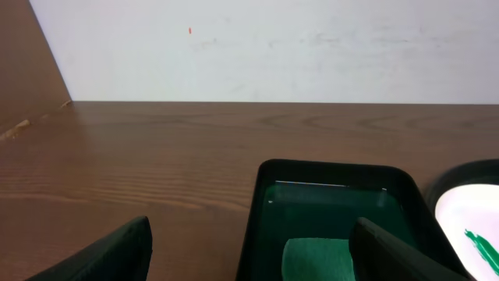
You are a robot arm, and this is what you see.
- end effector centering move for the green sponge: 5.9 centimetres to the right, 12.1 centimetres down
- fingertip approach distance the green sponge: 8.7 centimetres
